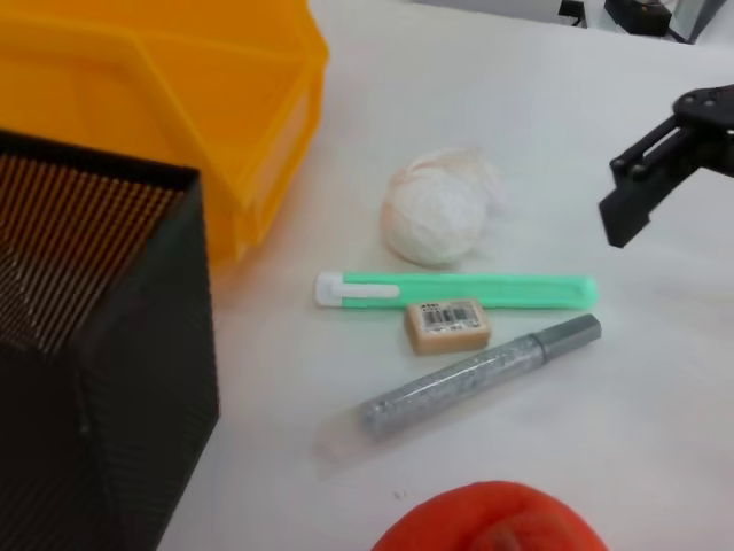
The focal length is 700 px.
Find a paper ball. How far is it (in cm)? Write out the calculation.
Location: (438, 211)
Endpoints: (439, 149), (439, 266)
Apparent span = 266 - 149 = 117 px
Actual span ~ 5.5 cm
Distance = focal length * actual span / apparent span = 700 * 5.5 / 117 = 32.9 cm
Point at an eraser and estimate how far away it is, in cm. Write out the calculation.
Location: (447, 327)
Endpoints: (407, 331), (489, 323)
Apparent span = sqrt((489 - 407)**2 + (331 - 323)**2) = 82 px
Actual span ~ 3.5 cm
Distance = focal length * actual span / apparent span = 700 * 3.5 / 82 = 29.9 cm
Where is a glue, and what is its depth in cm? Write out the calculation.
Location: (469, 378)
Endpoints: (471, 357), (486, 390)
Apparent span = sqrt((486 - 471)**2 + (390 - 357)**2) = 36 px
Actual span ~ 1.4 cm
Distance = focal length * actual span / apparent span = 700 * 1.4 / 36 = 27.2 cm
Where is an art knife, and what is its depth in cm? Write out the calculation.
Location: (457, 288)
Endpoints: (314, 289), (596, 292)
Apparent span = sqrt((596 - 314)**2 + (292 - 289)**2) = 282 px
Actual span ~ 12.8 cm
Distance = focal length * actual span / apparent span = 700 * 12.8 / 282 = 31.8 cm
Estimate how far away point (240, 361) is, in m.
0.288
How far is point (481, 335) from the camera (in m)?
0.295
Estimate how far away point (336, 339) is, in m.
0.300
